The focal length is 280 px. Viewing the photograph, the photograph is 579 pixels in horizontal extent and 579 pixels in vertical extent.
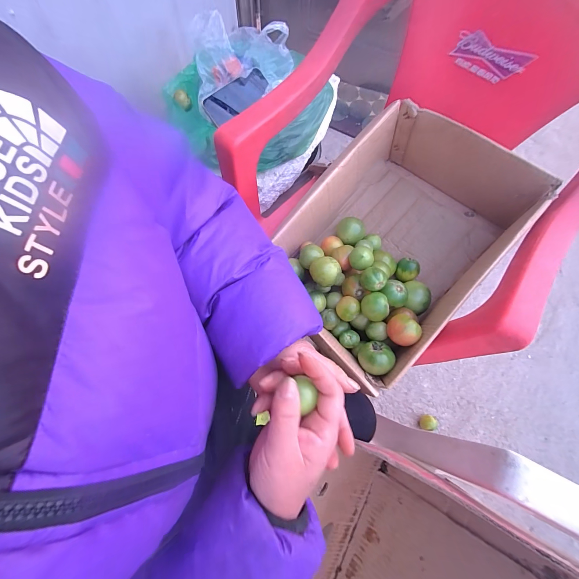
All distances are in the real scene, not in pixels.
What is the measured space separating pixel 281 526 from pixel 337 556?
0.37m

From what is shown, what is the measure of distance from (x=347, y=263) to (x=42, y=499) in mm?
487

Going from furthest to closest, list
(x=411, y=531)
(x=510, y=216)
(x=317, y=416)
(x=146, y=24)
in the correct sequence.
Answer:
(x=146, y=24), (x=510, y=216), (x=411, y=531), (x=317, y=416)

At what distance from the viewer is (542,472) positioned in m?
0.32

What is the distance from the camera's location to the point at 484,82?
50.4 cm

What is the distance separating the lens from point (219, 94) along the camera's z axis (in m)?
0.67

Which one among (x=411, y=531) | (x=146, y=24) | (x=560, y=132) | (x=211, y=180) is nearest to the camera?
(x=211, y=180)

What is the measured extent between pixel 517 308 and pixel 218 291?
0.41 metres

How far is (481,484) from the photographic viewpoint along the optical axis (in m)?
0.34

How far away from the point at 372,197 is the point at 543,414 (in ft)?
3.34

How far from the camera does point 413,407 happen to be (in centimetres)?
94.8

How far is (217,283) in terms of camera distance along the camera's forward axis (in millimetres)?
286

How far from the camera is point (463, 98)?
0.53m

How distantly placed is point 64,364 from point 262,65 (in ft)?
2.51

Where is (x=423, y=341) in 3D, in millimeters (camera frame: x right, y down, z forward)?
(205, 79, 428)

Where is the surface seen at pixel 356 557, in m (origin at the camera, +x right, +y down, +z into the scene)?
(0.111, 0.441, 0.460)

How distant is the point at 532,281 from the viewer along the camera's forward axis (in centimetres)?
40.8

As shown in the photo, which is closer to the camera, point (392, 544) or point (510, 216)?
point (392, 544)

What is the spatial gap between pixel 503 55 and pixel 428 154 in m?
0.17

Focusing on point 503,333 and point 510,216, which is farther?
point 510,216

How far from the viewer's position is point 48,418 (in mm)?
123

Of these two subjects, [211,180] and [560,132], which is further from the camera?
[560,132]

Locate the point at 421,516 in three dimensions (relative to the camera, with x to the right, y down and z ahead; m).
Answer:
(0.209, 0.360, 0.444)
